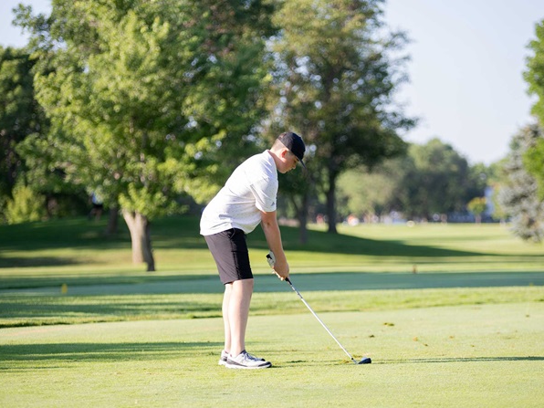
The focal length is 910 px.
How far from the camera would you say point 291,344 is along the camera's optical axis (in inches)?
410

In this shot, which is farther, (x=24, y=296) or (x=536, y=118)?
(x=536, y=118)

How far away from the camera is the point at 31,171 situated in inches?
2271

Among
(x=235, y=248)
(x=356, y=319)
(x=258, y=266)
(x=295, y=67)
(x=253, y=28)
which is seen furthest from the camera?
(x=295, y=67)

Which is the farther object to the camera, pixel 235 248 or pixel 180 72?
pixel 180 72

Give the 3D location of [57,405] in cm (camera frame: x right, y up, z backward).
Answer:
(-145, -136, -613)

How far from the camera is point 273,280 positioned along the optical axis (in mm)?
29766

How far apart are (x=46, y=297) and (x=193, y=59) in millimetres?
19728

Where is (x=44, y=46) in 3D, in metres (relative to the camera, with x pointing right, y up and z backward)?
(-10.10, 7.00, -40.25)

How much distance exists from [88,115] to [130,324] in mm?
22670

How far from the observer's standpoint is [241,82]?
129ft

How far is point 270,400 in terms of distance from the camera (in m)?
6.29

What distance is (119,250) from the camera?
50.5 metres

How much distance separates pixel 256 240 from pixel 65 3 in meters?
26.1

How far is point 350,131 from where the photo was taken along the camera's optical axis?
67.1 m

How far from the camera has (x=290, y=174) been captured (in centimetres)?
6015

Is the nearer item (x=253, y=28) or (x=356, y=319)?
(x=356, y=319)

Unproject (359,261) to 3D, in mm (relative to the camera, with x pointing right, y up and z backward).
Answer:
(5052, -3332, -52425)

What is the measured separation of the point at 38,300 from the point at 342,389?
14.4 m

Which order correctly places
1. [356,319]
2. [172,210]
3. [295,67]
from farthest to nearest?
1. [295,67]
2. [172,210]
3. [356,319]

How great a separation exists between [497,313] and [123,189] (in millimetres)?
23979

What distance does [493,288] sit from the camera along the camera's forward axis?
22919 millimetres

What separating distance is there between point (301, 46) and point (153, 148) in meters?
27.6
